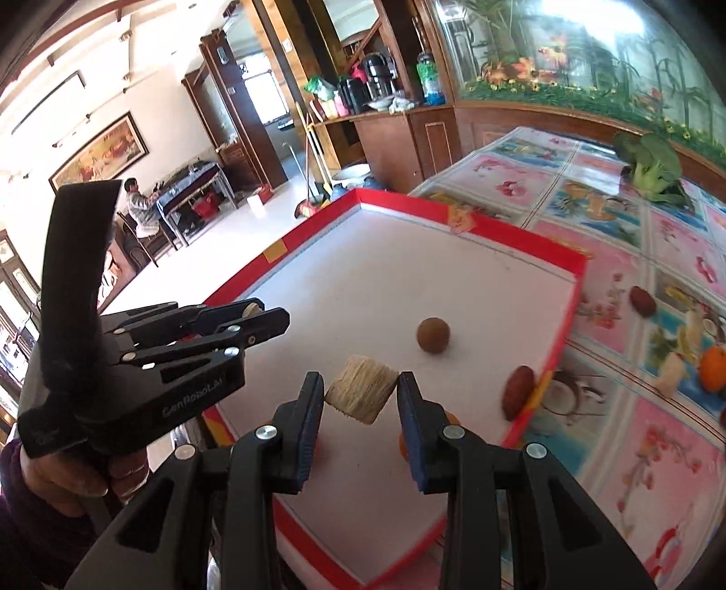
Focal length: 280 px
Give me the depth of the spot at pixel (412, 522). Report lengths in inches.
4.2
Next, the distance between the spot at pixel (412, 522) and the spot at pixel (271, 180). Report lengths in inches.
147.0
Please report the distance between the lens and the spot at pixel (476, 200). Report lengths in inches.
11.6
